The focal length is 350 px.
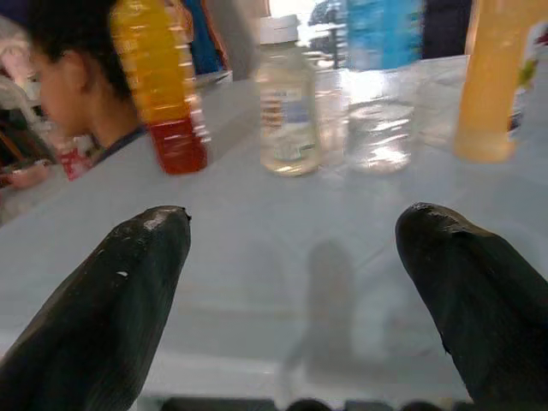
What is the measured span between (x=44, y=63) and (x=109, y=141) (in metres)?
0.15

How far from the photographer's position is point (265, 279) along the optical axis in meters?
0.21

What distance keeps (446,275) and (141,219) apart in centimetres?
7.0

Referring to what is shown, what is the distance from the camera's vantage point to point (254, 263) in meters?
0.22

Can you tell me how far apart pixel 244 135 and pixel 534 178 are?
307 mm

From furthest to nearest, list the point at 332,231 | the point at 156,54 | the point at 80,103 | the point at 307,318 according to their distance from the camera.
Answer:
the point at 80,103 > the point at 156,54 > the point at 332,231 > the point at 307,318

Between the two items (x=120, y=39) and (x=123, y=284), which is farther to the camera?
(x=120, y=39)

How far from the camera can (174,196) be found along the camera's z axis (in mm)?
321

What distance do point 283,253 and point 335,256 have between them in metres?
0.03

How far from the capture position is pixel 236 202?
0.965 feet

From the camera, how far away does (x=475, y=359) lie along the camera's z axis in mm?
70

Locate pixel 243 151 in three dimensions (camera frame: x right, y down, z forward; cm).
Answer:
(-3.9, -6.2, 40.2)

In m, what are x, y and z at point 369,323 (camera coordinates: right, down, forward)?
(0.046, 0.059, 0.173)

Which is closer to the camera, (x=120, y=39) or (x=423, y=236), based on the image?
(x=423, y=236)

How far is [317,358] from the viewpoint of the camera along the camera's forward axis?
0.16 meters

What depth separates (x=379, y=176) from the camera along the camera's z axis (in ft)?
1.00

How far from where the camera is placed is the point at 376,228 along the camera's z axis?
24.2 cm
